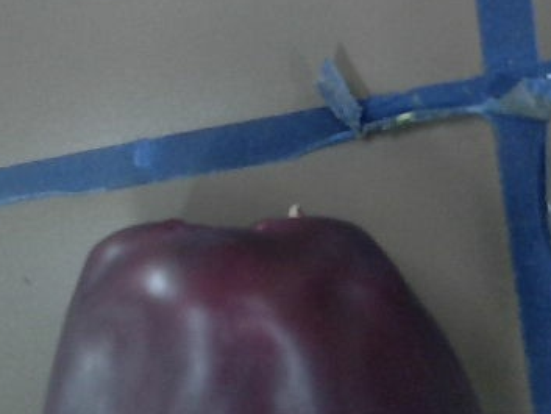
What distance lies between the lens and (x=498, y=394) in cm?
15.6

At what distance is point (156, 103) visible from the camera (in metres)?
0.16

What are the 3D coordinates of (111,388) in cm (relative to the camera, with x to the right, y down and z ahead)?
(-2.8, 3.2, 12.5)

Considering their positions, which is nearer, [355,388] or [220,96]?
[355,388]

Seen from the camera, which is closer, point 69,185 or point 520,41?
point 520,41

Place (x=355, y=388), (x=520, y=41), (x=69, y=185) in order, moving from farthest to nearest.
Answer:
(x=69, y=185) > (x=520, y=41) > (x=355, y=388)

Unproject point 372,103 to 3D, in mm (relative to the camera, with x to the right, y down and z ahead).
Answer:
(19, -21, 149)

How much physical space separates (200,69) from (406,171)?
1.88 inches

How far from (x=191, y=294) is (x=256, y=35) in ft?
0.19

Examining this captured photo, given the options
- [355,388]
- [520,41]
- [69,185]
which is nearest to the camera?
[355,388]

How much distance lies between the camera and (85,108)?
159 mm

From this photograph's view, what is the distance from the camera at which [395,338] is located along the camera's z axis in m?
0.13

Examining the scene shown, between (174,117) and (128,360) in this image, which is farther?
(174,117)

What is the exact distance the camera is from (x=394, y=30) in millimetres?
145

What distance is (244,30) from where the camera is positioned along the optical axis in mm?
150

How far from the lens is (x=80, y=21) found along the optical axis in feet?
0.51

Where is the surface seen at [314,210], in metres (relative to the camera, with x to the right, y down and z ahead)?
(0.008, 0.001, 0.155)

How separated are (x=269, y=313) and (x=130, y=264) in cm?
3.1

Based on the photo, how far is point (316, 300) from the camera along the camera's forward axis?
12.5 cm

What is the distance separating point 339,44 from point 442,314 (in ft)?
0.20

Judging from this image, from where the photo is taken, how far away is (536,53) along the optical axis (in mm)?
142

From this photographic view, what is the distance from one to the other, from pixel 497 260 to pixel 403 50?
46 mm

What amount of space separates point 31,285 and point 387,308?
0.09m
